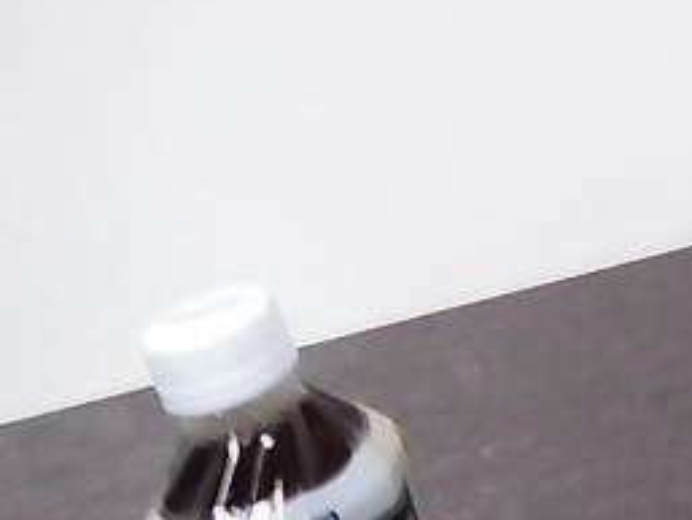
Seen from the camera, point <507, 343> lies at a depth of 698 mm.
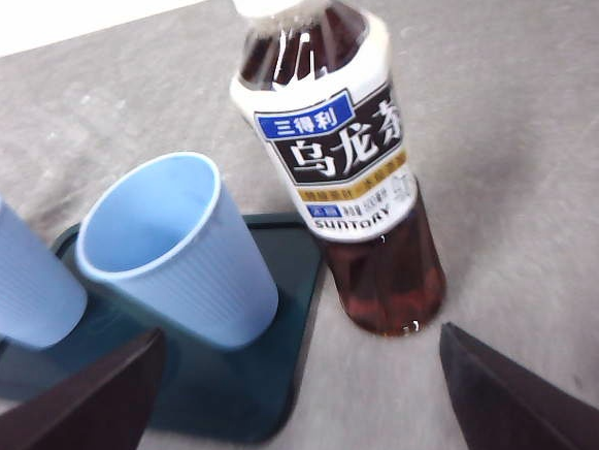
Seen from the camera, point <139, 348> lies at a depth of 106 mm.
